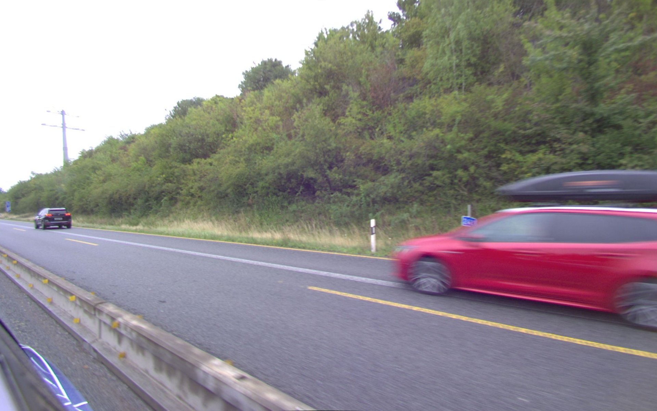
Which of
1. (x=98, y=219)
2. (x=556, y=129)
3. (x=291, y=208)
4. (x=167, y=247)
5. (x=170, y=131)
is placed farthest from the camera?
(x=98, y=219)

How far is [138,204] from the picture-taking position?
29.7 metres

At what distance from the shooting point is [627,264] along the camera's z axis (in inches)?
155

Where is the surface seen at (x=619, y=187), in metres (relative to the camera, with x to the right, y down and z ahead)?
(8.20, -0.46, 9.47)

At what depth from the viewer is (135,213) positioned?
31.1 metres

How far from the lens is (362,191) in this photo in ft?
48.6

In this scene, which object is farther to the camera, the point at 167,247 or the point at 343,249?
the point at 167,247

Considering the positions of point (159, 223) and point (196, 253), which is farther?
point (159, 223)

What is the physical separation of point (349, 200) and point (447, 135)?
505cm

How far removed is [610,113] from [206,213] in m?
20.9

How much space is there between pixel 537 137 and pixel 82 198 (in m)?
45.9

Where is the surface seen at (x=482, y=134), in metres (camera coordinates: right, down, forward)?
(5.60, -2.37, 11.99)

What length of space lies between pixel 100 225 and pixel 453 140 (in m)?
29.5

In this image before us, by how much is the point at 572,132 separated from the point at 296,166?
38.9ft

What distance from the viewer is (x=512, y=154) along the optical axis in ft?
35.7

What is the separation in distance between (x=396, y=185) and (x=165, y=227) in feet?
54.2

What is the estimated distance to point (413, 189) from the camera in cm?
1332

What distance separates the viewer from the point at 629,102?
931 cm

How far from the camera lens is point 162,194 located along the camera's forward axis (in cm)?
2828

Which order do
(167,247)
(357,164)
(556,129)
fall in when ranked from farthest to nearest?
(357,164) → (167,247) → (556,129)

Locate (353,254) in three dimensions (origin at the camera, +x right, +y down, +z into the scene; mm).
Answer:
(934, 1505, 10625)

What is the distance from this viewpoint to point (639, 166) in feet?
28.8

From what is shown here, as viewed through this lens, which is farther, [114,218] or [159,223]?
[114,218]
